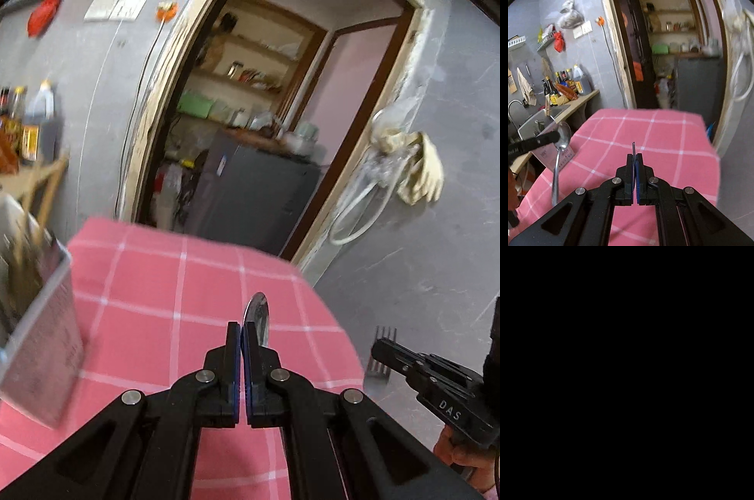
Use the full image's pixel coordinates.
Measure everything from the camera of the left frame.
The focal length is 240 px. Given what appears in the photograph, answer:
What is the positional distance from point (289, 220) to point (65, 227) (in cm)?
109.2

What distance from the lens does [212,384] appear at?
7.2cm

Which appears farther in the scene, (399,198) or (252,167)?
(252,167)

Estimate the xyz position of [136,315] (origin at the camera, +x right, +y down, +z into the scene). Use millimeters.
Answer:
(-144, 83, 270)

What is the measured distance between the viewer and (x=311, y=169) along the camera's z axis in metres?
1.16

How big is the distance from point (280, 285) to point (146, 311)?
0.23 m

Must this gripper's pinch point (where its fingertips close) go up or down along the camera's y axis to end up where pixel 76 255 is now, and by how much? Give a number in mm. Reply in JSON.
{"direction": "up", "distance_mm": 42}

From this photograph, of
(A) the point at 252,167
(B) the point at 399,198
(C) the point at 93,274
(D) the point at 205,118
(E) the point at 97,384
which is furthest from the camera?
(D) the point at 205,118

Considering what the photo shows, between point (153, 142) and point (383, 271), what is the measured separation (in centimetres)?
86.8

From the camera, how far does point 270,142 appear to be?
1197mm

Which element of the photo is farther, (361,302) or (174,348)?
(361,302)

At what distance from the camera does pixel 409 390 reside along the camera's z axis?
493 millimetres

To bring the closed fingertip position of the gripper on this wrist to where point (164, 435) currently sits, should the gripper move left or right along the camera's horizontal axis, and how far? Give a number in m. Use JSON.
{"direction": "left", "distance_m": 0.017}

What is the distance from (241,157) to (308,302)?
819mm

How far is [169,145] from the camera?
5.755 feet

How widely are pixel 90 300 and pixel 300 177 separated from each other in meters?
1.12

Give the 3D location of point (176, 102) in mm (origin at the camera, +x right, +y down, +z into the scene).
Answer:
(-462, -974, 1282)

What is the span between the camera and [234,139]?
1.05 meters

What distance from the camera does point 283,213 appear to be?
1.28 metres

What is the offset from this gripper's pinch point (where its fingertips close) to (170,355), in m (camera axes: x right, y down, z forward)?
(-0.088, 0.079, 0.121)

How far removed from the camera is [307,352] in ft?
1.05

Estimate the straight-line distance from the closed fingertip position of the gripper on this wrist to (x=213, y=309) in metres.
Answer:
0.21

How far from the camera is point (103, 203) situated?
64.9cm

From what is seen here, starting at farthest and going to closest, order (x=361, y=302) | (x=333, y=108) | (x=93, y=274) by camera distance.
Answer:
1. (x=333, y=108)
2. (x=361, y=302)
3. (x=93, y=274)

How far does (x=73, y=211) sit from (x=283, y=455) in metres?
0.85

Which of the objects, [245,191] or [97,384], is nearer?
[97,384]

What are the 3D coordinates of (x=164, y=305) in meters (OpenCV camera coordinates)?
(-0.115, 0.074, 0.301)
